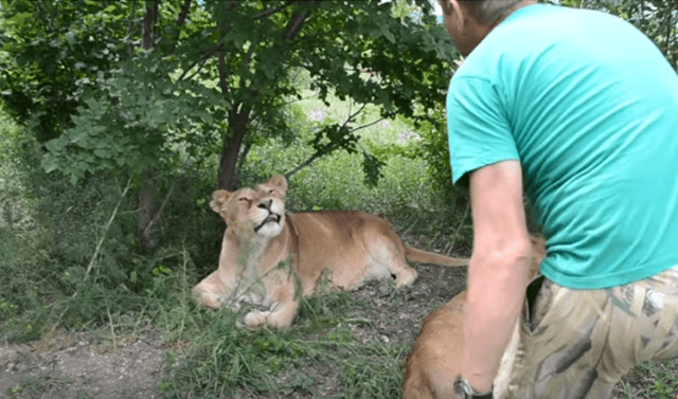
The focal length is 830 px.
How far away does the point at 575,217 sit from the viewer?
1.98m

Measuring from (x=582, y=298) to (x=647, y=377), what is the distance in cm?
266

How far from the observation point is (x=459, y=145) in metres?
1.93

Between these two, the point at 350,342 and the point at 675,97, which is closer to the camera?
the point at 675,97

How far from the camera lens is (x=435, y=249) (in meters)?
6.38

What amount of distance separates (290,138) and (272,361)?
2.53m

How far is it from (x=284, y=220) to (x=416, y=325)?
3.26ft

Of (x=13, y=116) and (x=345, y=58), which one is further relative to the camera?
(x=13, y=116)

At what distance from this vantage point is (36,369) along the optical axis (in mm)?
4238

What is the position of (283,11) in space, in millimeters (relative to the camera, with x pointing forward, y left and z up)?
(4902, 327, 1107)

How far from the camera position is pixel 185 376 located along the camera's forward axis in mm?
4078

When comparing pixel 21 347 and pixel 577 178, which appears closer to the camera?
pixel 577 178

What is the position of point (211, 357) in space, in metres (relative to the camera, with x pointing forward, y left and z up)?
(4.15, 0.63, -0.78)

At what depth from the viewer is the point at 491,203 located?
1.86 m

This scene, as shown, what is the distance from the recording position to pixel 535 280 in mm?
2102

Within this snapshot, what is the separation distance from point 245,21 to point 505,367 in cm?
234

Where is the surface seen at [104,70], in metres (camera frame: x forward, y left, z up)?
(5.19, 1.46, 0.80)

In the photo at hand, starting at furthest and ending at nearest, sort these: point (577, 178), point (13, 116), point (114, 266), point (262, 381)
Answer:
point (13, 116), point (114, 266), point (262, 381), point (577, 178)

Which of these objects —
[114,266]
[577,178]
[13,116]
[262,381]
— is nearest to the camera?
[577,178]

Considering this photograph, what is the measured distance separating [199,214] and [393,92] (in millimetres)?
1568

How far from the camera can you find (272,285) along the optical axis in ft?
16.2

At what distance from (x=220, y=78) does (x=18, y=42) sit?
1269 millimetres

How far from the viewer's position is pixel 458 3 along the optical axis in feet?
6.85
